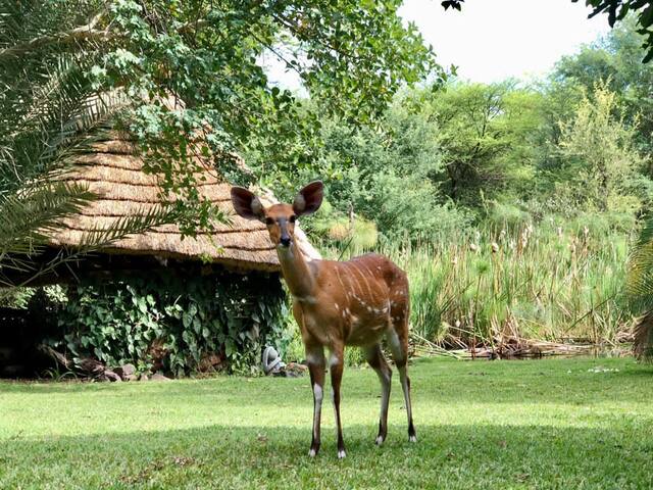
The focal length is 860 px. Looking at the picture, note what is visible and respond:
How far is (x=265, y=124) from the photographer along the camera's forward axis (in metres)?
10.1

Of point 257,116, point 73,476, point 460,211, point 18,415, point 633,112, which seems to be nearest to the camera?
point 73,476

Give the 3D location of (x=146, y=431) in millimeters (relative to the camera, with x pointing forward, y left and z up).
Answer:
(6922, 1449, -1499)

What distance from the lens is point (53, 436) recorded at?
673cm

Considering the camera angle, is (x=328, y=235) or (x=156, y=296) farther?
(x=328, y=235)

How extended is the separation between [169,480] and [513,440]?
7.75 feet

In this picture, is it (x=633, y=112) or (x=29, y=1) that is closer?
(x=29, y=1)

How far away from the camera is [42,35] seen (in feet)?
17.5

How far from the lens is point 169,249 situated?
12172mm

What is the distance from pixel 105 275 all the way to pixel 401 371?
7912 mm

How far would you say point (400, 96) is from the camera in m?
33.7

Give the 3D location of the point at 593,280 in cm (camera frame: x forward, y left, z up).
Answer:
(1538, -477, -63)

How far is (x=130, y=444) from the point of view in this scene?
5.96 meters

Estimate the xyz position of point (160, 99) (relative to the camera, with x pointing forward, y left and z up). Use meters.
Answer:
(8.93, 1.72, 1.51)

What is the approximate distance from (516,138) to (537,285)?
1171 inches

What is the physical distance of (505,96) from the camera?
45.0m

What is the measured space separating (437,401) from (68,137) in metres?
5.07

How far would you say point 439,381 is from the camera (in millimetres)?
10961

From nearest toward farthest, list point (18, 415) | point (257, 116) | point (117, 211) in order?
point (18, 415)
point (257, 116)
point (117, 211)

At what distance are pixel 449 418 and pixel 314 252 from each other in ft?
24.4

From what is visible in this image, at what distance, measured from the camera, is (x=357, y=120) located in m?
10.9

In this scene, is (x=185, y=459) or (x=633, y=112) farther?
(x=633, y=112)

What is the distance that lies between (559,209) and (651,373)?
80.1 feet
